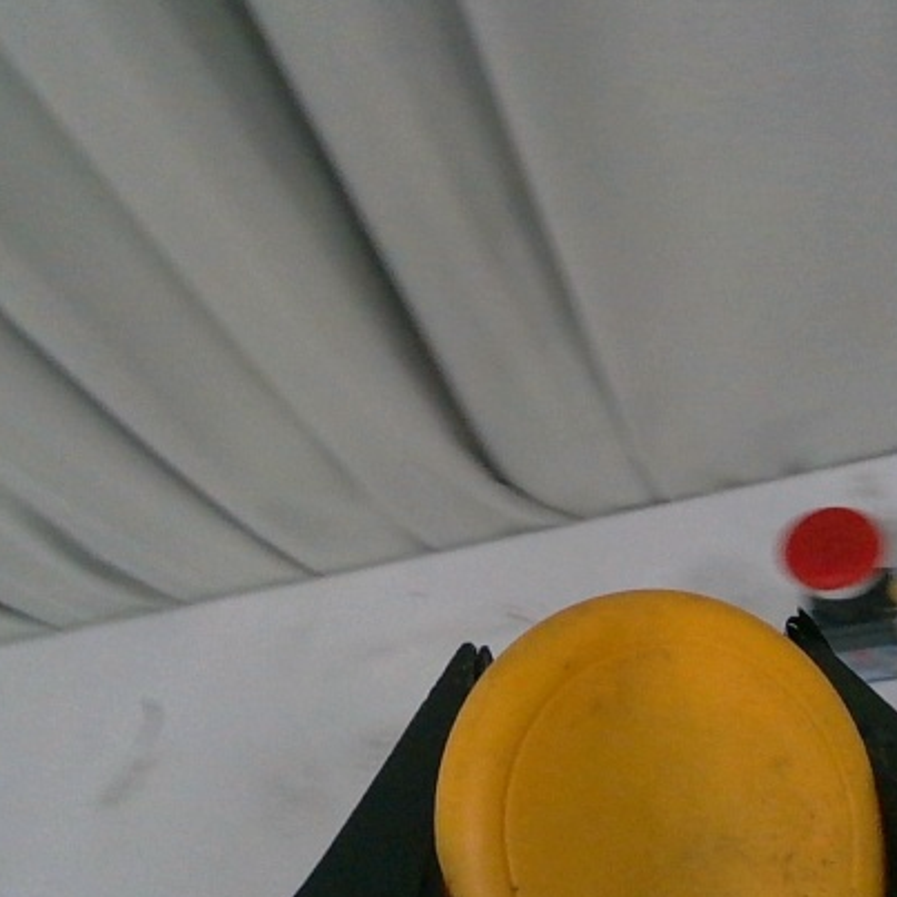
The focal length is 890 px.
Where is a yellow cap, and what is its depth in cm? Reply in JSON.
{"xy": [657, 811], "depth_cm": 6.8}
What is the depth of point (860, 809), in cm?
6.9
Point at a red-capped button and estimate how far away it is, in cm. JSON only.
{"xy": [831, 544], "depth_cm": 32.9}
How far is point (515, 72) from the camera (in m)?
0.286
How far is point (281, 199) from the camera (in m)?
0.332
